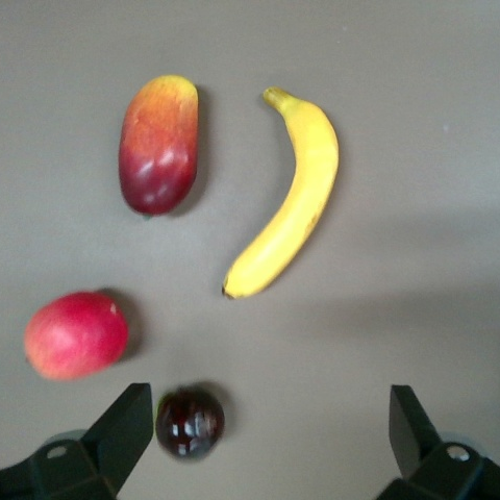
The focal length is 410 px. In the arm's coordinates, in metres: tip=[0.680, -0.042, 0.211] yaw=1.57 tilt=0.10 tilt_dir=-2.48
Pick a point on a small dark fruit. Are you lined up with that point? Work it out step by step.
Small dark fruit: at (190, 422)
Where the gripper would land: (299, 317)
Offset right in the image ~ -0.093 m
Offset up in the image ~ -0.080 m
Image right, in the arm's axes = (cos(yaw), sin(yaw)) = (cos(1.57), sin(1.57)) = (0.001, 1.000)
Image up, in the arm's axes = (-sin(yaw), cos(yaw)) = (-1.000, 0.001)
Move = offset right * image right + offset up * image up = -0.093 * (0.001, 1.000) + (-0.080) * (-1.000, 0.001) = (0.080, -0.093) m
Goal = tip + move = (0.680, -0.042) + (0.080, -0.093) = (0.760, -0.135) m
Length of the move = sqrt(0.080**2 + (-0.093)**2) = 0.123 m
Lined up (within 0.02 m)? 0.123 >= 0.02, so no
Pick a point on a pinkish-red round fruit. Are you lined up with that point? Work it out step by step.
Pinkish-red round fruit: at (77, 333)
Where the gripper would land: (299, 317)
Offset right in the image ~ -0.181 m
Offset up in the image ~ -0.001 m
Image right, in the arm's axes = (cos(yaw), sin(yaw)) = (cos(1.57), sin(1.57)) = (0.001, 1.000)
Image up, in the arm's axes = (-sin(yaw), cos(yaw)) = (-1.000, 0.001)
Move = offset right * image right + offset up * image up = -0.181 * (0.001, 1.000) + (-0.001) * (-1.000, 0.001) = (0.001, -0.181) m
Goal = tip + move = (0.680, -0.042) + (0.001, -0.181) = (0.681, -0.223) m
Length of the move = sqrt(0.001**2 + (-0.181)**2) = 0.181 m
Lined up (within 0.02 m)? 0.181 >= 0.02, so no
